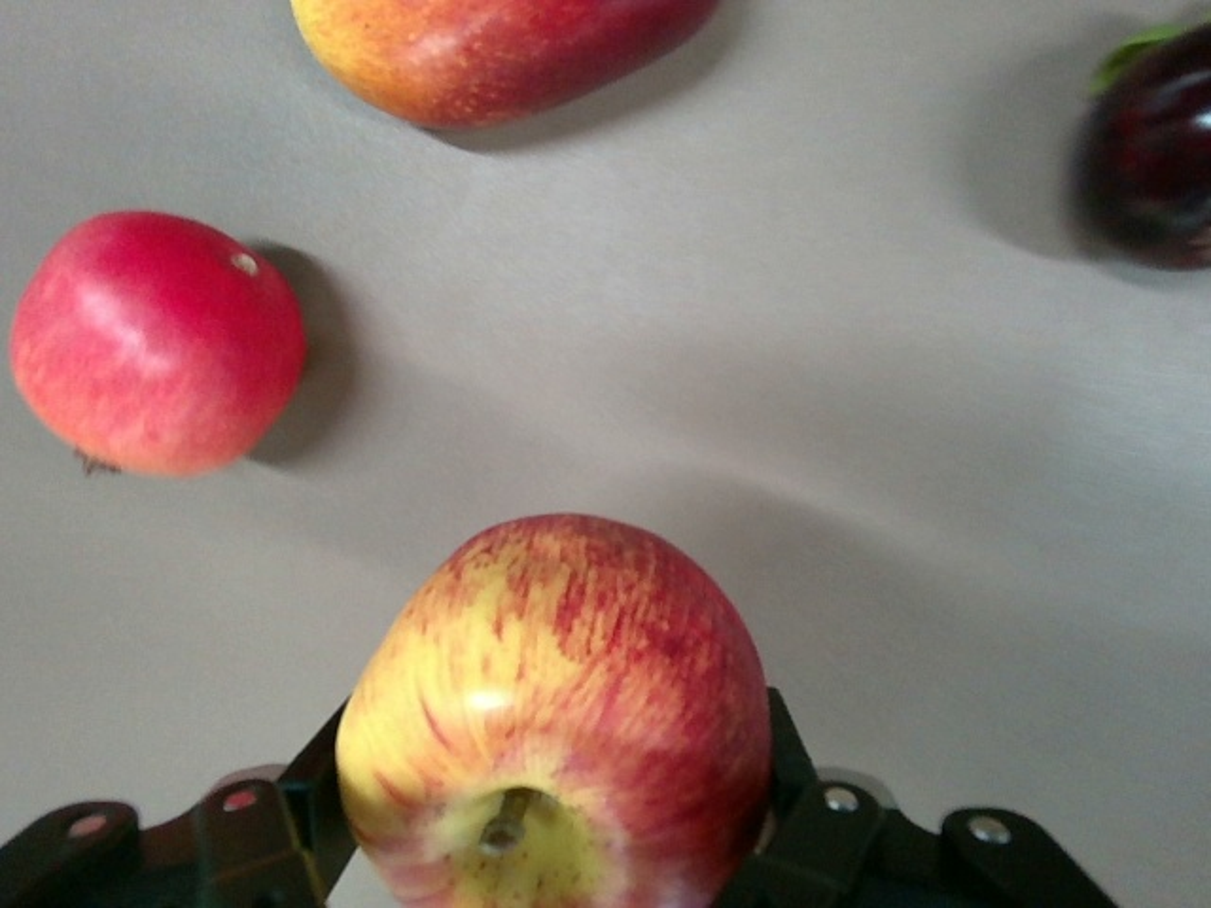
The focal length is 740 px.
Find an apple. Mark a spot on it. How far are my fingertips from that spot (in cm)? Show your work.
Where the fingertips would meet: at (565, 739), depth ~ 16.4 cm
Apple: at (553, 738), depth ~ 10.9 cm
Ahead = object depth - fingertip depth = 10.9 - 16.4 = -5.5 cm
Right of the fingertips ~ 0.2 cm
Down from the fingertips ~ -2.1 cm
Straight-line distance = sqrt(ahead**2 + right**2 + down**2) = sqrt((-5.5)**2 + 0.2**2 + (-2.1)**2) = 5.9 cm
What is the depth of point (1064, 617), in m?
0.241
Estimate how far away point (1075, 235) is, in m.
0.218
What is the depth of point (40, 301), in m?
0.198
